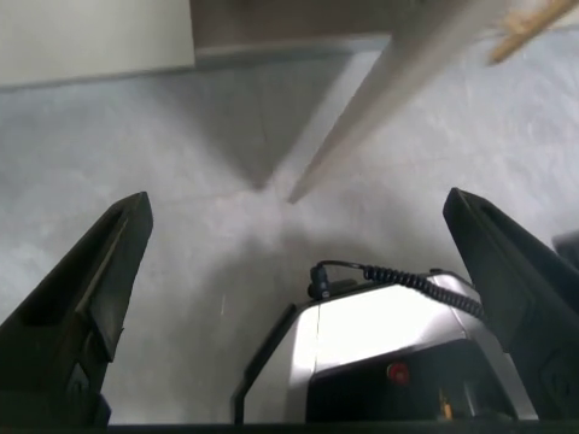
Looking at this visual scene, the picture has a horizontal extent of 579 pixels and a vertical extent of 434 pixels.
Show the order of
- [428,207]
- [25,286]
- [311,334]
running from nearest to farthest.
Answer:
[311,334], [25,286], [428,207]

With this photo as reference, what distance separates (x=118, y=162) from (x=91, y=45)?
0.23 metres

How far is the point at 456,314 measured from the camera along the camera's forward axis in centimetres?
58.0

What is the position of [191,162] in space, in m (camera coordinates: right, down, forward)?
(-0.200, -0.110, 0.786)

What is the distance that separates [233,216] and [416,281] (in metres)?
0.38

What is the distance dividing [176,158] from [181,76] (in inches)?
7.02

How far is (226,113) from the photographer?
81.5 centimetres

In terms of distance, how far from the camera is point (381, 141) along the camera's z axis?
2.869ft

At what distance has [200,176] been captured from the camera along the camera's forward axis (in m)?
0.79

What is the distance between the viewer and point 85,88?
2.511 feet

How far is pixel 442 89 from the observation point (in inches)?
36.73

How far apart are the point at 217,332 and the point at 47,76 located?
21.55 inches

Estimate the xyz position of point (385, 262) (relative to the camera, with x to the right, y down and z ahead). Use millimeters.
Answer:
(202, 97, 837)

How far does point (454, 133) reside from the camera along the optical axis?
3.010ft

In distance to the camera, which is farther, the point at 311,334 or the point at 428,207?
the point at 428,207

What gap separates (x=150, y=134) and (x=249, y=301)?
39.2 centimetres

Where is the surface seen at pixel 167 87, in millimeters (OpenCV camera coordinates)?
(-254, -268, 799)

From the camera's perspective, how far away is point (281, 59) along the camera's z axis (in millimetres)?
858

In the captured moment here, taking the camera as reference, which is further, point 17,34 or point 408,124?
point 408,124

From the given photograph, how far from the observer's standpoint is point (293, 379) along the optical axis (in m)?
0.52

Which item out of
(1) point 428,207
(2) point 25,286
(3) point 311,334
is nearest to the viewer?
(3) point 311,334

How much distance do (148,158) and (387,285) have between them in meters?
0.52
